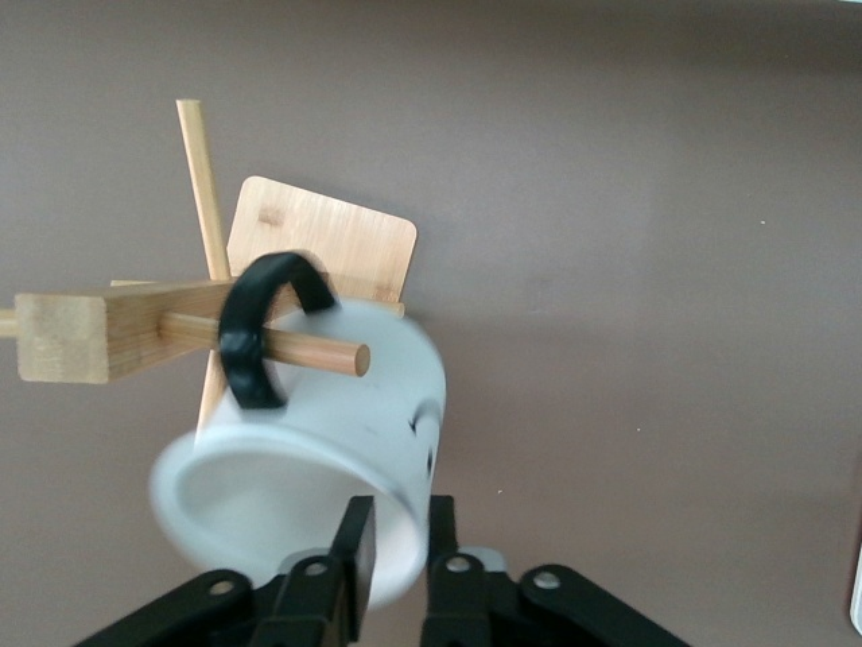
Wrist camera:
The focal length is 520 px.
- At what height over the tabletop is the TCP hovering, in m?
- 0.328 m
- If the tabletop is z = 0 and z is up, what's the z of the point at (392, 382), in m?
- 0.293 m
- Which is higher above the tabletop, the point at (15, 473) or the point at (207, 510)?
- the point at (207, 510)
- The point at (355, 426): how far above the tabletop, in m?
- 0.322 m
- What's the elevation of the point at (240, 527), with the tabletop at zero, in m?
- 0.313 m
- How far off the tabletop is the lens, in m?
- 0.484 m
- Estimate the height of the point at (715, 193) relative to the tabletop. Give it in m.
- 0.000 m
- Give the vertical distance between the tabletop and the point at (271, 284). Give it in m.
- 0.327 m
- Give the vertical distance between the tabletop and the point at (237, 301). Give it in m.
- 0.332 m
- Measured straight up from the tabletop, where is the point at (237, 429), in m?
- 0.336 m
